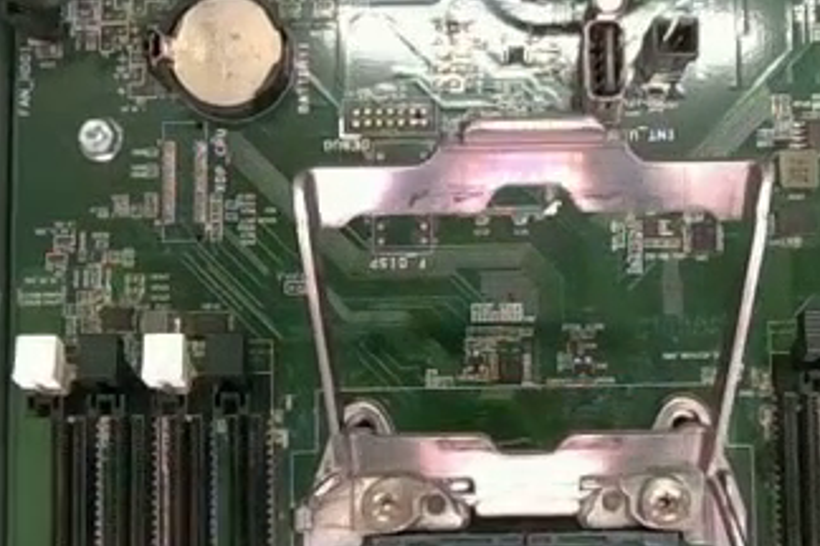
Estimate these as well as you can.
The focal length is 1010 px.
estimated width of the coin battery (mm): 21
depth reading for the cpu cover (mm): 175
